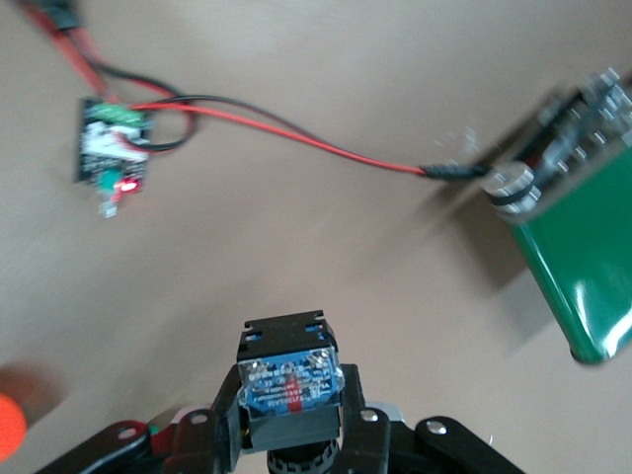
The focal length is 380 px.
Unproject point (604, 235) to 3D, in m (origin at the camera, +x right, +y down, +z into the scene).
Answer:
(0.188, -0.004, 0.249)

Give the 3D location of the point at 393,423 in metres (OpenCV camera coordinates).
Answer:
(0.024, 0.058, 0.121)

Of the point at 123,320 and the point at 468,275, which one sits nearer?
the point at 123,320

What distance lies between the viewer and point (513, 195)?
226 mm

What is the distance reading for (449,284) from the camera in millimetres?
318

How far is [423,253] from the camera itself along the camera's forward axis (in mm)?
302

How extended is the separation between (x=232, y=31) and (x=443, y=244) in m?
0.211

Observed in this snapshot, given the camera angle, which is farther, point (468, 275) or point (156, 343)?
point (468, 275)

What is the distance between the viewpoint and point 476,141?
281 mm

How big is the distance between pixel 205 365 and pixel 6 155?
0.184 metres

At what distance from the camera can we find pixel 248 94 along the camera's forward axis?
234 mm

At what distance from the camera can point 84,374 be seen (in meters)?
0.266

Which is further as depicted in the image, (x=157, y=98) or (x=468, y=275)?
(x=468, y=275)

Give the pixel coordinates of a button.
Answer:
[9, 428]

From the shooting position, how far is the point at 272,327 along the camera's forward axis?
146 mm

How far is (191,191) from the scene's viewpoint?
24.4 cm

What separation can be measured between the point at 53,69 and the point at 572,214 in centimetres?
31.4

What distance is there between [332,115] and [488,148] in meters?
0.124
